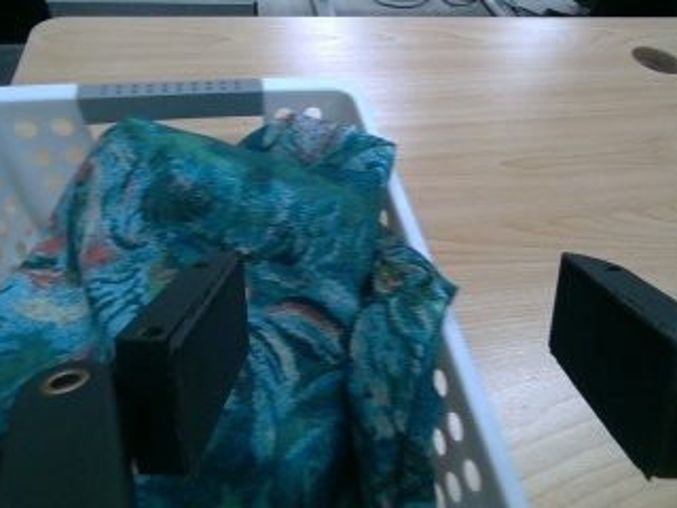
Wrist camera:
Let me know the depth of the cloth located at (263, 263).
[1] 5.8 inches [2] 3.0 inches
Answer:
1
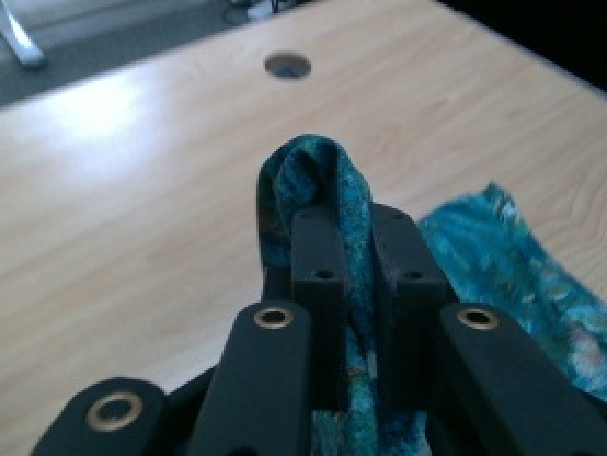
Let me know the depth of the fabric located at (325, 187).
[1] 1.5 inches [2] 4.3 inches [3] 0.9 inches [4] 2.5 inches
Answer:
2
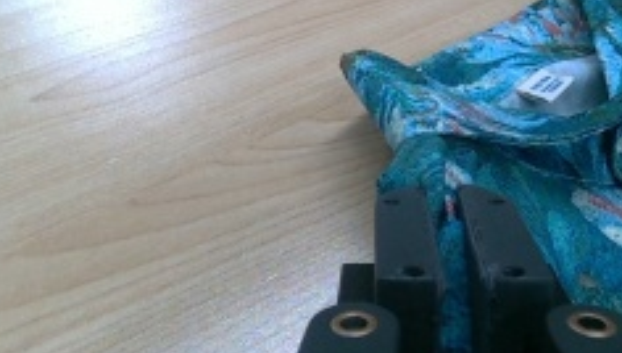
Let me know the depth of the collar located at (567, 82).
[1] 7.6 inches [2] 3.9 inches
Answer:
1
